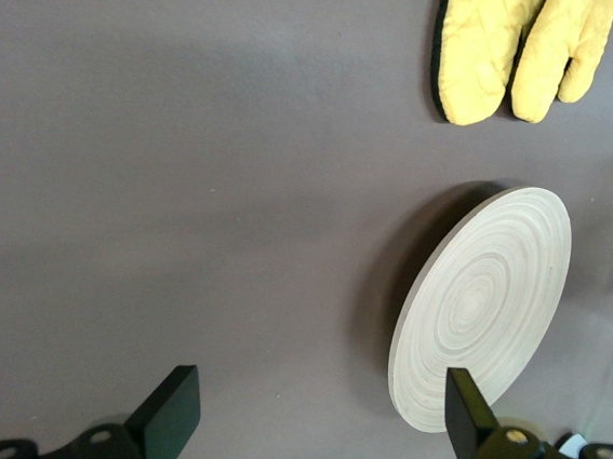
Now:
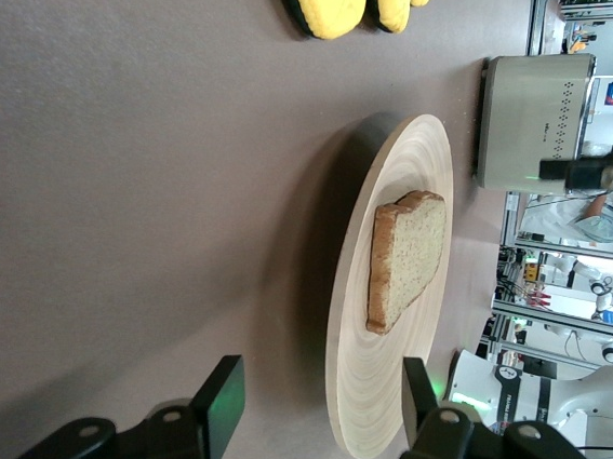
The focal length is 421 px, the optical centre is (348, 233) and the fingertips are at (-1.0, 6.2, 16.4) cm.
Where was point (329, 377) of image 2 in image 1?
[391, 356]
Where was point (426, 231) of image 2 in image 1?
[530, 284]
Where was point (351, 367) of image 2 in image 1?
[424, 358]
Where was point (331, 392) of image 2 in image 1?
[390, 367]
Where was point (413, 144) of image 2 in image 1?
[525, 208]
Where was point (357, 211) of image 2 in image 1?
[445, 241]
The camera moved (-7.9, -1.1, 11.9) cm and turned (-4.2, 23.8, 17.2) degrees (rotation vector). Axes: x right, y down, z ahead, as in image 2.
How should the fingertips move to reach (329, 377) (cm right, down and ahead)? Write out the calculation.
Match in image 1: (391, 356)
Lens distortion: small
Corrected for the turn = (391, 356) rotated by (4.2, -23.8, -17.2) degrees = (246, 334)
Parallax in x = 246 - 329 = -83 px
Pixels from centre = 246 - 348 = -102 px
Depth = (focal length * move right - pixels from centre * move ahead) / parallax = (421 * (-7.9) - (-102) * 11.9) / (-83) = (-3325.9 - (-1213.8)) / (-83) = -2112.1 / (-83) = 25.4 cm
Right of the camera = (x - centre x) * depth / focal length = (329 - 348) * 25.4 / 421 = -1.1 cm
Down from the camera = (y - centre y) * depth / focal length = (377 - 233) * 25.4 / 421 = 8.7 cm
From the fingertips = (right, down, depth) - fingertips = (-1.1, 8.7, 25.4) - (-1.0, 6.2, 16.4) = (-0.1, 2.5, 9.0) cm
If I closed now, would that point be between the fingertips? no
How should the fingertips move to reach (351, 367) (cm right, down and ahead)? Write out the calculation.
Match in image 1: (424, 358)
Lens distortion: small
Corrected for the turn = (424, 358) rotated by (4.2, -23.8, -17.2) degrees = (278, 323)
Parallax in x = 278 - 351 = -73 px
Pixels from centre = 278 - 348 = -70 px
Depth = (focal length * move right - pixels from centre * move ahead) / parallax = (421 * (-7.9) - (-70) * 11.9) / (-73) = (-3325.9 - (-833)) / (-73) = -2492.9 / (-73) = 34.1 cm
Right of the camera = (x - centre x) * depth / focal length = (351 - 348) * 34.1 / 421 = 0.2 cm
Down from the camera = (y - centre y) * depth / focal length = (367 - 233) * 34.1 / 421 = 10.9 cm
From the fingertips = (right, down, depth) - fingertips = (0.2, 10.9, 34.1) - (-1.0, 6.2, 16.4) = (1.2, 4.7, 17.7) cm
If I closed now, would that point be between the fingertips? no
